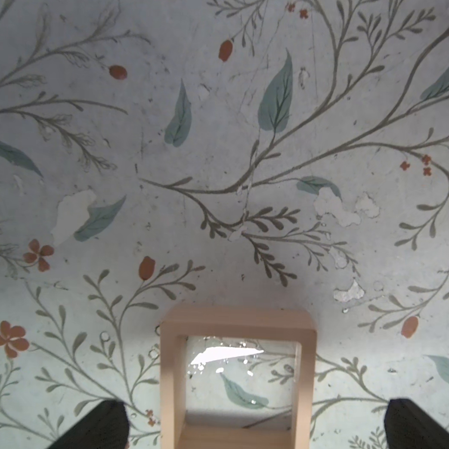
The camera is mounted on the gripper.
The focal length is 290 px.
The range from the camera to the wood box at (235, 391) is 14.9 centimetres.
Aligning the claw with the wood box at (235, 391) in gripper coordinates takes 1.5 centimetres to the left and 4.0 centimetres down.
